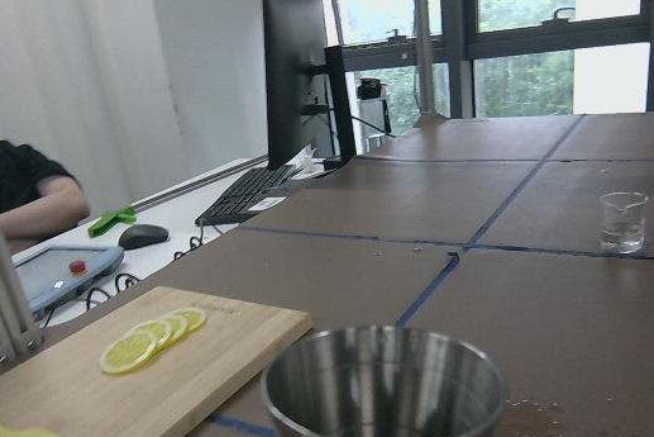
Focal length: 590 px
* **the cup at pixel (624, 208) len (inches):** 2.8
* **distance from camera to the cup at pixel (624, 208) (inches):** 25.5
